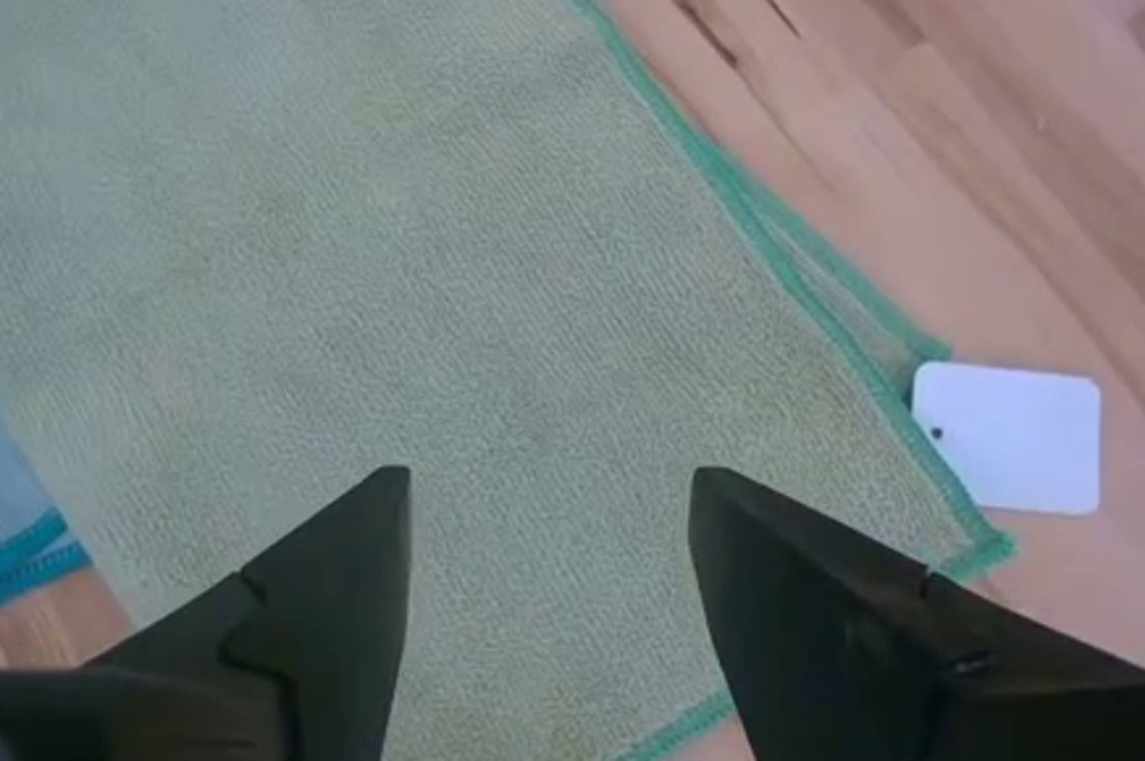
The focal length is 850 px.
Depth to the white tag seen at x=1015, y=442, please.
The white tag seen at x=1015, y=442 sits about 21.7 centimeters away.
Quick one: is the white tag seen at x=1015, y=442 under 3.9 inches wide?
Yes.
